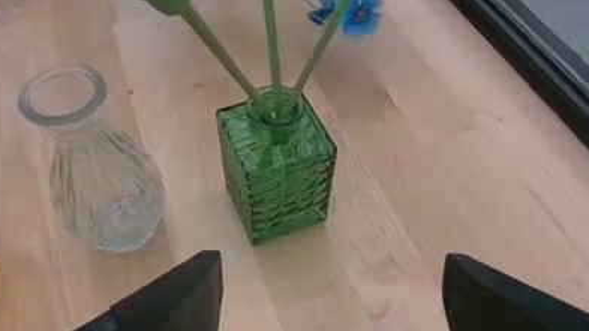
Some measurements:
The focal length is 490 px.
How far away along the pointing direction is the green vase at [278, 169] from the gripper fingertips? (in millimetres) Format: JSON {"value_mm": 138}
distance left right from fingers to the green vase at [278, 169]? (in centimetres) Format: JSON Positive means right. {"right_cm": -1.8}
